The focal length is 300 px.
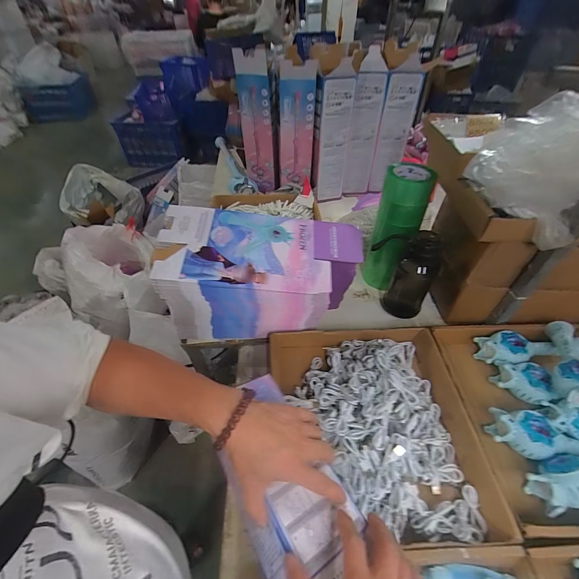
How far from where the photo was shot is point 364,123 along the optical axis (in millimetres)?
1103

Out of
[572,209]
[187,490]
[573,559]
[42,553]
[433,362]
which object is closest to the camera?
[42,553]

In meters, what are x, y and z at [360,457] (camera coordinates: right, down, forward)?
(0.117, 0.277, 0.496)

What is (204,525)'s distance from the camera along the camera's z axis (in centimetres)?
103.7

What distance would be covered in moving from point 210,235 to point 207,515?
1017 mm

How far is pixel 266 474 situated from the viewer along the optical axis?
305mm

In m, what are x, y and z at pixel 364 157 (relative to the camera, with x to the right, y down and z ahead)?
(0.294, -0.515, 1.177)

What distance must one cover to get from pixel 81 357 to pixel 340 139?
1063 mm

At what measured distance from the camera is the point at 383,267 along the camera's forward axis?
82.7 centimetres

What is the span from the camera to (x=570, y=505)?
465 millimetres

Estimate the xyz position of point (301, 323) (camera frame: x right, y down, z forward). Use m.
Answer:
(0.027, 0.078, 0.694)

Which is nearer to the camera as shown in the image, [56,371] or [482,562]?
[56,371]

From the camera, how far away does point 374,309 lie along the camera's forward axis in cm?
81.1

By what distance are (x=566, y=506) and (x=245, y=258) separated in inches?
26.04

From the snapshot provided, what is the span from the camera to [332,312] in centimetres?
80.3

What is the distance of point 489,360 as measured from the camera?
2.164 ft

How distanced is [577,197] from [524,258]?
0.502 feet

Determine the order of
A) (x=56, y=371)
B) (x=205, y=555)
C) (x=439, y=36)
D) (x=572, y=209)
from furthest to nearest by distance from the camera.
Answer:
(x=439, y=36) > (x=205, y=555) > (x=572, y=209) > (x=56, y=371)

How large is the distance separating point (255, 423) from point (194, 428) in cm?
109.9

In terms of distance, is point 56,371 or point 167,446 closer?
point 56,371

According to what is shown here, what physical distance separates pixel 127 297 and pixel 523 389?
112.8cm

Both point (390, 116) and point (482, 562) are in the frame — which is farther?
point (390, 116)

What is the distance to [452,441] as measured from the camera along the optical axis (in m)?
0.570
